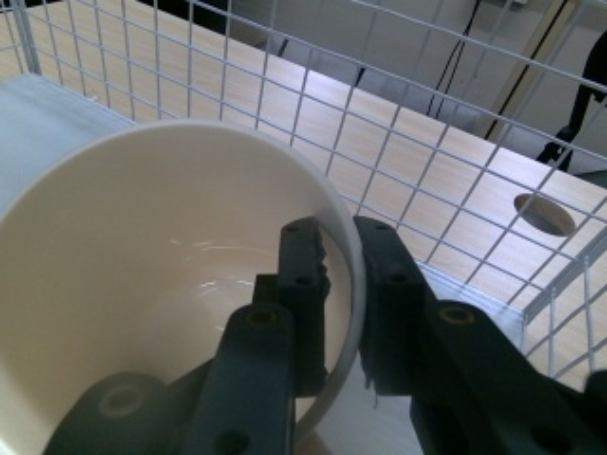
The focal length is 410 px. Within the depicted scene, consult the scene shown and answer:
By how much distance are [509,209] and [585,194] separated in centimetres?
10.2

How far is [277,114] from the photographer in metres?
0.371

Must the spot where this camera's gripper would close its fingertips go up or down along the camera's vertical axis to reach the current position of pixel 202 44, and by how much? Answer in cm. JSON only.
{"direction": "up", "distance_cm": 21.0}

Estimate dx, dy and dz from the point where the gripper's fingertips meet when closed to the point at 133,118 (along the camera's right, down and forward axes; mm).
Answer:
(-135, -89, 195)

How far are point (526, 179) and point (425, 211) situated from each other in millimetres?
137

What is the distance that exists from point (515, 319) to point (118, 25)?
47.8 cm

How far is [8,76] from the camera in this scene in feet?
1.101

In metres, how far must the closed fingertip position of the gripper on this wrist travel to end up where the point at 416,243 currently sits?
0.181

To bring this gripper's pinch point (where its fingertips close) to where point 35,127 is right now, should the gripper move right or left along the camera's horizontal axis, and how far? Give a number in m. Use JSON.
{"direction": "left", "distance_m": 0.188}

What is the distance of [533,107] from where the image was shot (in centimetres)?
158.0

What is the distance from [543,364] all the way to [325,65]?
189.1 centimetres

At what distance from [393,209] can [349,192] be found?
3.4 cm

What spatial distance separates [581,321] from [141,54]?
438mm

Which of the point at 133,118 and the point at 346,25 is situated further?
the point at 346,25

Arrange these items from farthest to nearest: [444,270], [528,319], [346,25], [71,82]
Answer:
[346,25]
[71,82]
[444,270]
[528,319]

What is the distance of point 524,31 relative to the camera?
4.981 feet

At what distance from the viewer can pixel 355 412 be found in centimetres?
17.6

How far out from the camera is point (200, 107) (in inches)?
14.00

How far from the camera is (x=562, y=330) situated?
0.250 meters

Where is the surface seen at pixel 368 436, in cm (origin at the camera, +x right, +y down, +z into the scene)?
(2.7, 8.6, 17.0)

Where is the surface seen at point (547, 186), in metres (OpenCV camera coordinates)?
(0.222, -0.037, 0.377)

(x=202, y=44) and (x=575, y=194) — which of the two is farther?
(x=202, y=44)

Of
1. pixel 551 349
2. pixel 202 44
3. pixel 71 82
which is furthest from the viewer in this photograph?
pixel 202 44

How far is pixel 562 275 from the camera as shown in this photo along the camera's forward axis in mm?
214

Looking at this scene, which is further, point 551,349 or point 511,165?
point 511,165

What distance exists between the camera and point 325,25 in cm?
196.0

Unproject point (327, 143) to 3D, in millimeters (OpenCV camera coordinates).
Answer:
(20, -72, 351)
